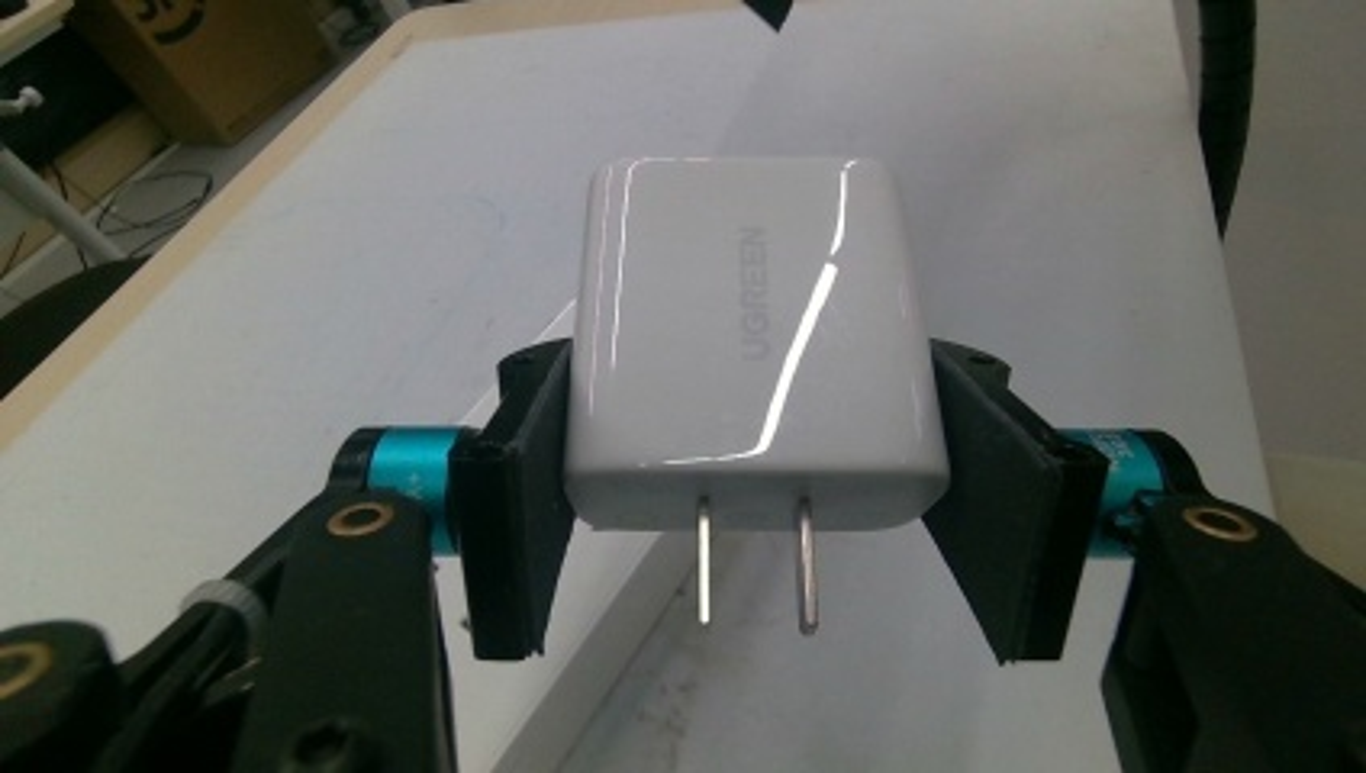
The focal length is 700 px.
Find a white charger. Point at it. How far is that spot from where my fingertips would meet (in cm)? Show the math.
Where the fingertips would meet: at (743, 433), depth ≈ 11.4 cm
White charger: at (755, 404), depth ≈ 7.6 cm
Ahead = object depth - fingertip depth = 7.6 - 11.4 = -3.8 cm
Right of the fingertips ≈ -0.2 cm
Down from the fingertips ≈ -0.6 cm
Total distance = √(ahead² + right² + down²) = √((-3.8)² + (-0.2)² + (-0.6)²) = 3.9 cm
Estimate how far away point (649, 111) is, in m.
0.390
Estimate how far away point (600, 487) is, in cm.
7.6
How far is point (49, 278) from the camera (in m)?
1.803
